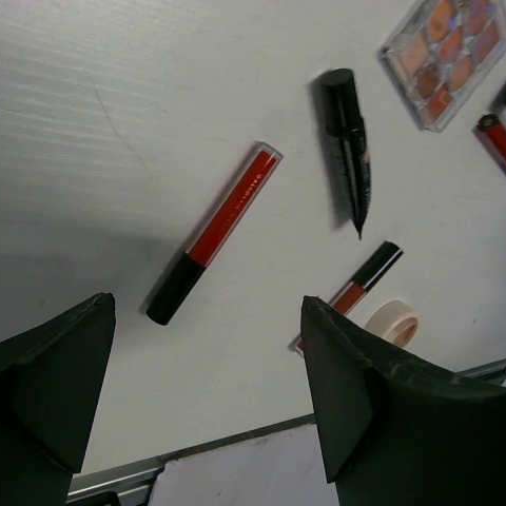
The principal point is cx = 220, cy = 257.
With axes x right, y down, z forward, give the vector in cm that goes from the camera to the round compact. (14.2, 5.2, 33.2)
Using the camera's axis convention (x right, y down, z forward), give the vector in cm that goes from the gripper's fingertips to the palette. (12.7, -13.0, 7.2)
